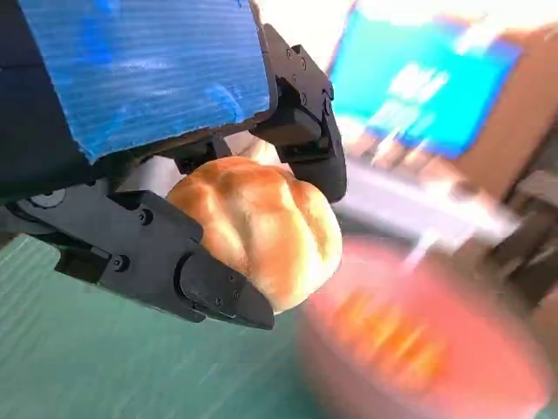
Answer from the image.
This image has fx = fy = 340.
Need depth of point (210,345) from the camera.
approximately 11.2 inches

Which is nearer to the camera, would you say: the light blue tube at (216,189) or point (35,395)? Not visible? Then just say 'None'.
None

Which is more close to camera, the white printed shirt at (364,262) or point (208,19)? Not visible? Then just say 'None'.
None

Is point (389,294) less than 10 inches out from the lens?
no

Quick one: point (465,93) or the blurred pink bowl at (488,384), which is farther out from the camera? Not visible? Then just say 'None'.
point (465,93)

